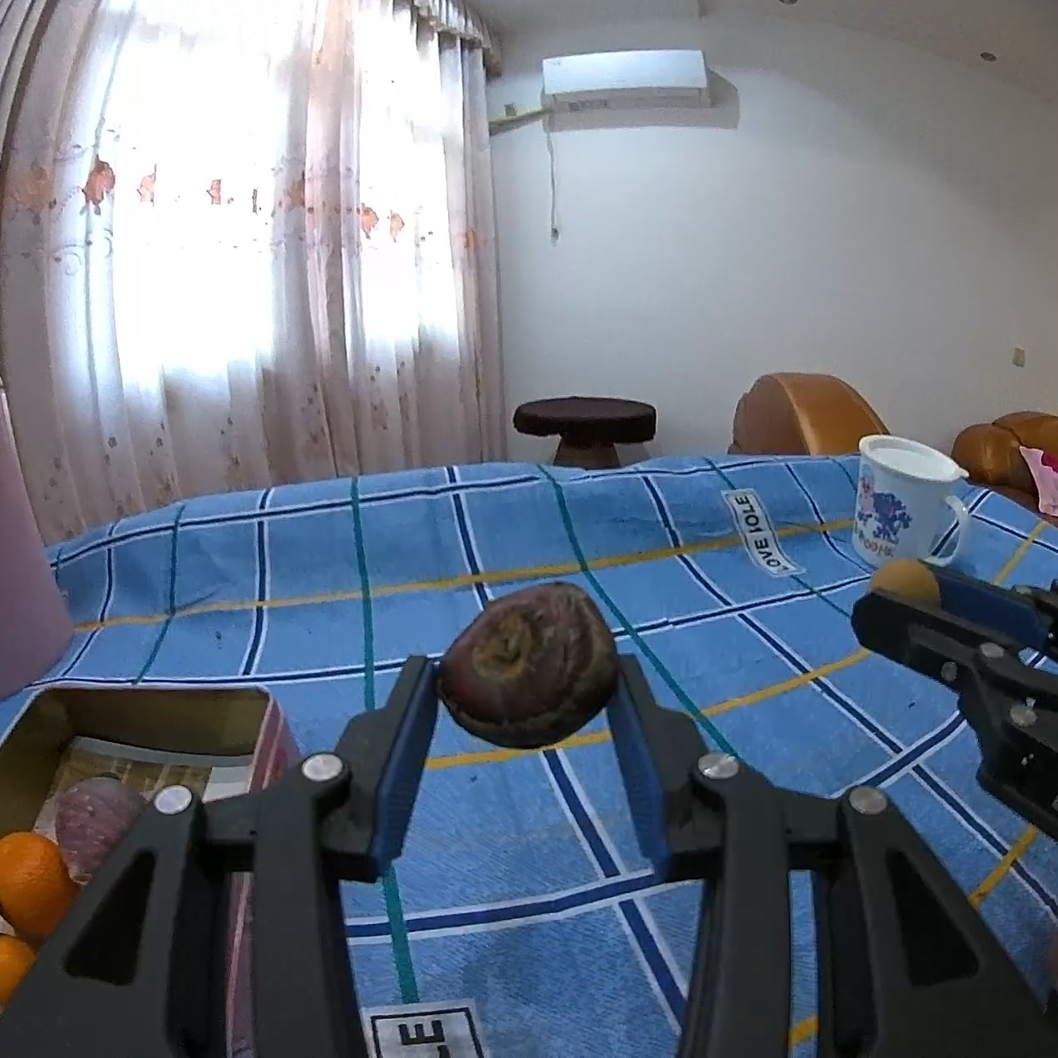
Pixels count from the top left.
How wide do my fingers need to spread to hold the dark brown round fruit at [533, 668], in mm? 39 millimeters
how far between the dark stool at [589, 424] and the white mug at [907, 482]
Report lengths in mm. 1729 millimeters
